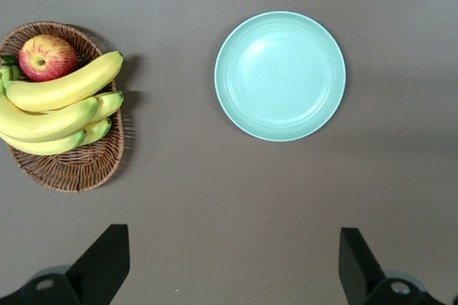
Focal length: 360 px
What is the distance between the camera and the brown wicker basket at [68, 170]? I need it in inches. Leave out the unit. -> 24.1
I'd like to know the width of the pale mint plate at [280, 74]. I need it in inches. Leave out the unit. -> 7.9
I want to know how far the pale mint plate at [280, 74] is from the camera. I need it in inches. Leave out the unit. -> 22.2
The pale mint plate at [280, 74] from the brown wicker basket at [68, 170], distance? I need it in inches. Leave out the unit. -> 15.7
